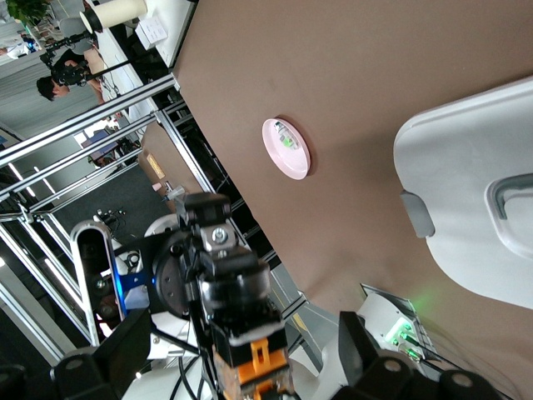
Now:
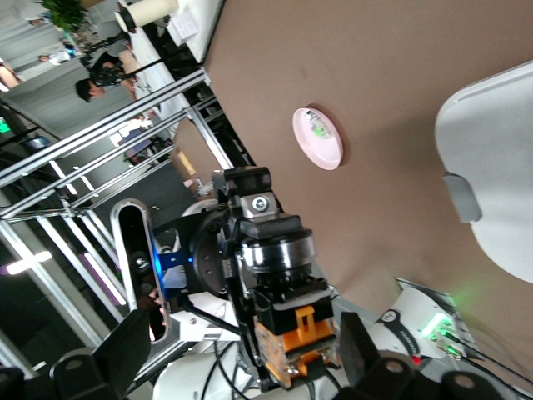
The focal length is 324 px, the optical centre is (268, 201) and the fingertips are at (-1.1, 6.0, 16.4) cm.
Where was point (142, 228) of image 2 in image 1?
[103, 250]
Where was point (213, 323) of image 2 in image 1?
[176, 345]
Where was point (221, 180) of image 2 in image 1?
[182, 209]
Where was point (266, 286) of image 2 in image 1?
[223, 319]
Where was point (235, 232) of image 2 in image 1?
[195, 260]
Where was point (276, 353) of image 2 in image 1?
[231, 384]
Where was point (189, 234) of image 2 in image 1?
[152, 255]
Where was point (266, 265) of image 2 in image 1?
[223, 299]
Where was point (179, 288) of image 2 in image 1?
[141, 308]
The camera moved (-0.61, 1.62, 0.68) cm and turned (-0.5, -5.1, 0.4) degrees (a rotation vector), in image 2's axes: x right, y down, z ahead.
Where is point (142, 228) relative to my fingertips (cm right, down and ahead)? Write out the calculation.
Match in image 1: (103, 250)
Lens distortion: small
Without the rotation = (103, 250) rotated by (0.5, 5.1, -0.4) degrees = (138, 246)
Shift in y = 246 - 228 = 18 px
Pixels from centre = 246 - 201 = 45 px
Depth = (focal length * move down - pixels from centre * move ahead) / shift = (324 * 1.62 - 45 * 0.68) / 18 = (524.88 - 30.6) / 18 = 494.28 / 18 = 27.5 cm
Right of the camera = (x - centre x) * depth / focal length = (142 - 268) * 27.5 / 324 = -10.7 cm
Down from the camera = (y - centre y) * depth / focal length = (228 - 201) * 27.5 / 324 = 2.3 cm
Offset = (right, down, depth) - fingertips = (-10.7, 2.3, 27.5) - (-1.1, 6.0, 16.4) = (-9.6, -3.7, 11.1) cm
Is that point where the fingertips would close? no
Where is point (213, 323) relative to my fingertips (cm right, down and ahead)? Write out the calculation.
Match in image 1: (176, 345)
Lens distortion: small
Without the rotation = (176, 345) rotated by (0.5, 5.1, -0.4) degrees = (208, 339)
Shift in y = 339 - 323 = 16 px
Pixels from centre = 339 - 201 = 138 px
Depth = (focal length * move down - pixels from centre * move ahead) / shift = (324 * 1.62 - 138 * 0.68) / 16 = (524.88 - 93.84) / 16 = 431.04 / 16 = 26.9 cm
Right of the camera = (x - centre x) * depth / focal length = (213 - 268) * 26.9 / 324 = -4.6 cm
Down from the camera = (y - centre y) * depth / focal length = (323 - 201) * 26.9 / 324 = 10.1 cm
Offset = (right, down, depth) - fingertips = (-4.6, 10.1, 26.9) - (-1.1, 6.0, 16.4) = (-3.5, 4.1, 10.5) cm
Is that point where the fingertips would close? no
